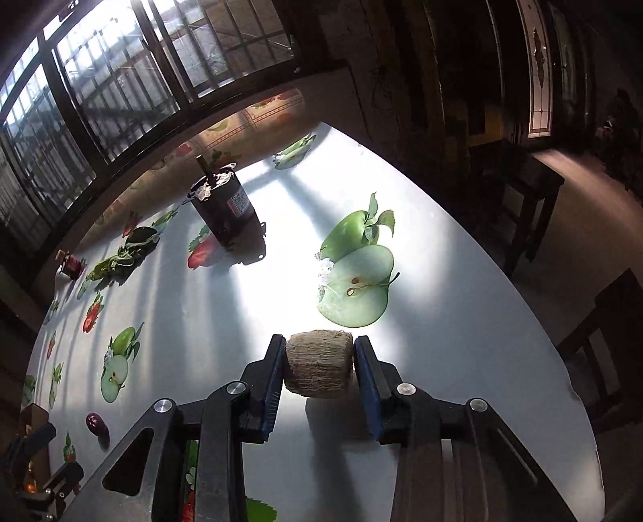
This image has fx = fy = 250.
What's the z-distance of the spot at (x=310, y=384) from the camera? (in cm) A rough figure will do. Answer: 10
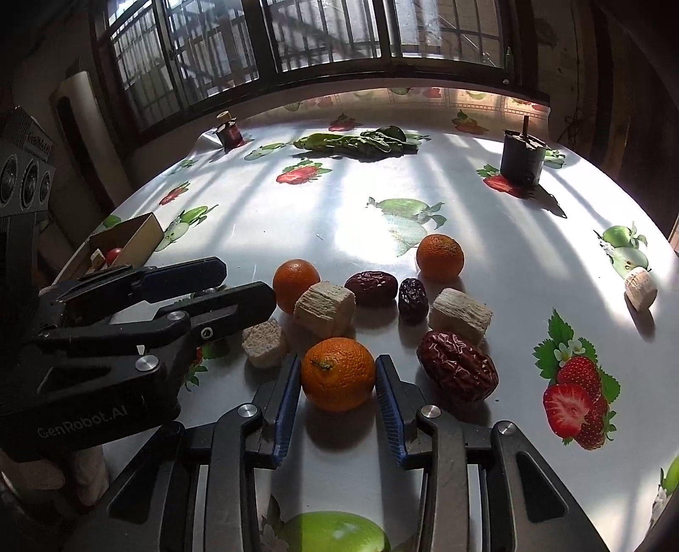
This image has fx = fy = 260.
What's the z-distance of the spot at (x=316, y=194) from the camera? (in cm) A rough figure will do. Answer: 27
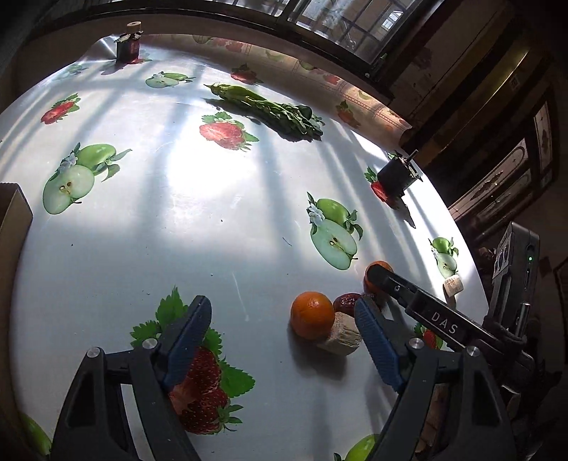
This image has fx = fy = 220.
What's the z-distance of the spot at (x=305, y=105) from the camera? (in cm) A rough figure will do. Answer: 41
